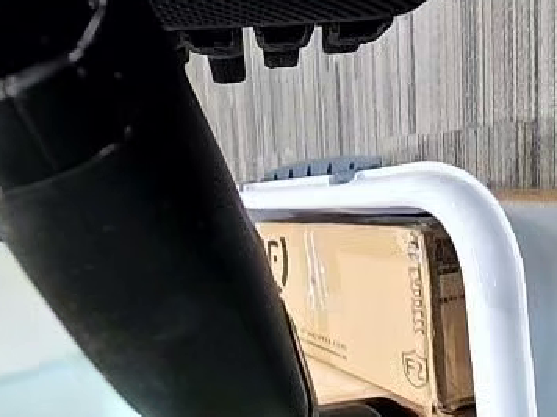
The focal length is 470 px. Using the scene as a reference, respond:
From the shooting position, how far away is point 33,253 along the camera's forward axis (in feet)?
0.199

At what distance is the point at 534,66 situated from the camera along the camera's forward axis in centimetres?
71.9

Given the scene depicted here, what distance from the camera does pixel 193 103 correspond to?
2.65 inches

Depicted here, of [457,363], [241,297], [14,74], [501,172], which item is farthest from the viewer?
[501,172]

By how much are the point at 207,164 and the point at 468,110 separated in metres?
0.831

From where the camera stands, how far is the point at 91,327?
0.069 m

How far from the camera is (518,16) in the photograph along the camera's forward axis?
72.6 centimetres

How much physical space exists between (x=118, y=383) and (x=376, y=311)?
0.410 m

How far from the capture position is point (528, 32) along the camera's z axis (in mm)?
717

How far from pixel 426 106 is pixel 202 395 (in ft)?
2.877

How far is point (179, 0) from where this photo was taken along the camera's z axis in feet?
0.224

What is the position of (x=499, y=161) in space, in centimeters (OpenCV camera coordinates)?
(35.0, -7.6, 78.2)

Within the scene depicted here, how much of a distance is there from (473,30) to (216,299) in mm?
841

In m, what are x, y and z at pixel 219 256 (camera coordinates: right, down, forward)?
(-0.009, 0.007, 0.071)

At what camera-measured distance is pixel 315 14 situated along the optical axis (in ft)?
0.247

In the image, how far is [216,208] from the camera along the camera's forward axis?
0.069 meters

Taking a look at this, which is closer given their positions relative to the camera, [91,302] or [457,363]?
[91,302]

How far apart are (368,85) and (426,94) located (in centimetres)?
15.3

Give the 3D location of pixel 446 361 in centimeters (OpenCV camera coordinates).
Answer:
(13.7, 12.6, 40.4)

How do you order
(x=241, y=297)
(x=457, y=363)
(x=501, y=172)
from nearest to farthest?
(x=241, y=297)
(x=457, y=363)
(x=501, y=172)

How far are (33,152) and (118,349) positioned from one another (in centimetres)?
3.5

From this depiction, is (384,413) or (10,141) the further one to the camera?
(384,413)

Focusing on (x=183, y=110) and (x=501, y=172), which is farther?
(x=501, y=172)
